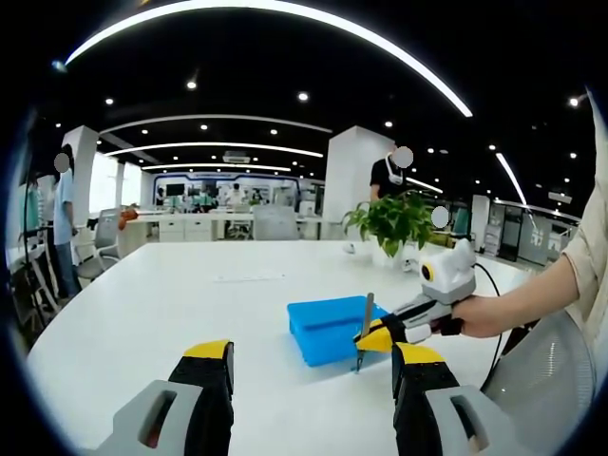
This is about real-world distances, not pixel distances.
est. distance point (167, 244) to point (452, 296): 117.7cm.
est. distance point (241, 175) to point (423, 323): 554.7cm.
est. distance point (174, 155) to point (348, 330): 656.4cm.
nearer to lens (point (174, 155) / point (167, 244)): Point (167, 244).
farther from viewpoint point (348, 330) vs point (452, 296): Point (348, 330).
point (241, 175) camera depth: 490.1cm.
